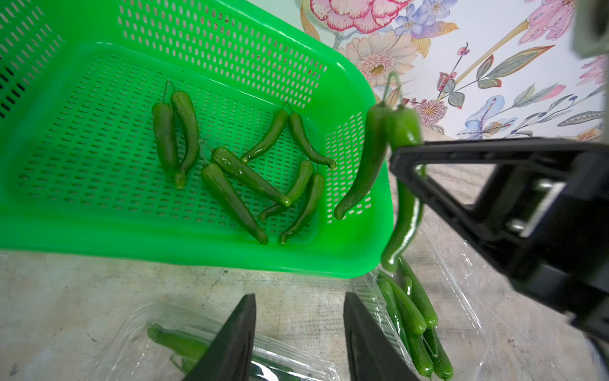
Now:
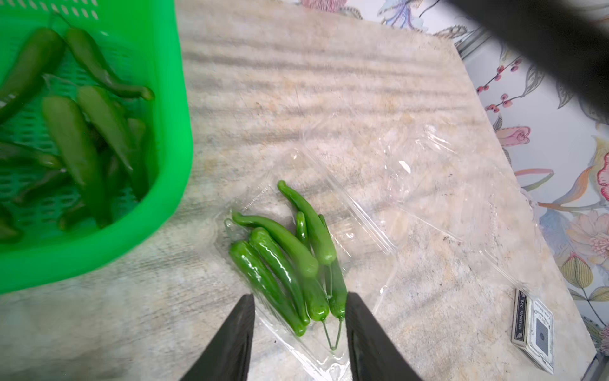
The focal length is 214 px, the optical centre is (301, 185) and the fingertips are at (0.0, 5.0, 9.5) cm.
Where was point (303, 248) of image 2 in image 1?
[415, 307]
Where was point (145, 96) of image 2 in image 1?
[333, 167]
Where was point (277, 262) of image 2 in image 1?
[394, 311]
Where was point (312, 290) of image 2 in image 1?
[420, 346]
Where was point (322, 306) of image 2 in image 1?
[429, 363]
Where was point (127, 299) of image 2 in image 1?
[295, 304]
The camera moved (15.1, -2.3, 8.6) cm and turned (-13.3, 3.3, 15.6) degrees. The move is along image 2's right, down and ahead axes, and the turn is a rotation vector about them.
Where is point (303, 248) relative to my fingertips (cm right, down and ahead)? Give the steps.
Same point in image 1: (415, 307)
Lens distortion: small
Corrected for the turn = (415, 307) rotated by (13.3, -3.3, -15.6) degrees = (411, 217)
Shift in x = 411 − 303 = 108 px
Pixels from centre = 411 − 301 = 110 px
Depth = (focal length × move right − pixels from centre × move ahead) ÷ shift = (214 × 15.1 − 110 × 8.6) ÷ 108 = (3231.4 − 946) ÷ 108 = 2285.4 ÷ 108 = 21.2 cm
Right of the camera ≈ 0.2 cm
Down from the camera ≈ 5.8 cm
Offset = (right, down, depth) − fingertips = (0.2, 5.8, 21.2) − (0.0, 5.0, 9.5) = (0.2, 0.8, 11.7) cm
Between the fingers? no
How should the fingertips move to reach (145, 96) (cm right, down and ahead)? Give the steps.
Same point in image 1: (333, 167)
Lens distortion: small
Corrected for the turn = (333, 167) rotated by (13.3, -3.3, -15.6) degrees = (309, 109)
Shift in x = 309 − 145 = 164 px
Pixels from centre = 309 − 301 = 8 px
Depth = (focal length × move right − pixels from centre × move ahead) ÷ shift = (214 × 15.1 − 8 × 8.6) ÷ 164 = (3231.4 − 68.8) ÷ 164 = 3162.6 ÷ 164 = 19.3 cm
Right of the camera ≈ -14.1 cm
Down from the camera ≈ -7.6 cm
Offset = (right, down, depth) − fingertips = (-14.1, -7.6, 19.3) − (0.0, 5.0, 9.5) = (-14.1, -12.6, 9.8) cm
Between the fingers? no
